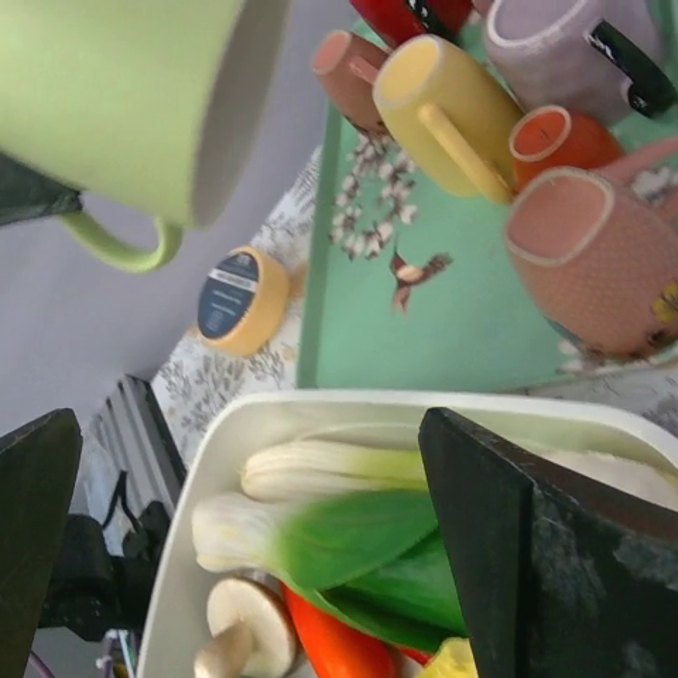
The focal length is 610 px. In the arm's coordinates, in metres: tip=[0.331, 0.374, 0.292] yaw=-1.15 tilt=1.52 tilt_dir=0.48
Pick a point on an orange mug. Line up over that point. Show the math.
Orange mug: pixel (561, 137)
Going straight down, the gripper lands at: (645, 600)
Error right in the image ≈ 0.062 m (measured in the arm's xy plane; from this camera angle, the point appears left of the landing spot)
Error up in the image ≈ 0.241 m
Image right, in the arm's axes = (cos(yaw), sin(yaw)) = (cos(-1.15), sin(-1.15)) = (0.408, -0.913)
Image up, in the arm's axes = (-sin(yaw), cos(yaw)) = (0.913, 0.408)
Move = error right · image right + error up · image up = 0.062 · (0.408, -0.913) + 0.241 · (0.913, 0.408) = (0.245, 0.042) m
New position = tip + move = (0.331, 0.374) + (0.245, 0.042) = (0.576, 0.416) m
Length of the move = √(0.245² + 0.042²) = 0.249 m
Lined up before moving (within 0.02 m)? 0.249 ≥ 0.02, so no
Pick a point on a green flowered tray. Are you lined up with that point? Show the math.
Green flowered tray: pixel (444, 335)
Going straight down, the gripper lands at: (645, 600)
Error right in the image ≈ -0.067 m
Error up in the image ≈ 0.192 m
Image right, in the arm's axes = (cos(yaw), sin(yaw)) = (cos(-1.15), sin(-1.15)) = (0.408, -0.913)
Image up, in the arm's axes = (-sin(yaw), cos(yaw)) = (0.913, 0.408)
Move = error right · image right + error up · image up = -0.067 · (0.408, -0.913) + 0.192 · (0.913, 0.408) = (0.148, 0.140) m
New position = tip + move = (0.331, 0.374) + (0.148, 0.140) = (0.479, 0.514) m
Length of the move = √(0.148² + 0.140²) = 0.204 m
Lined up (within 0.02 m)? 0.204 ≥ 0.02, so no
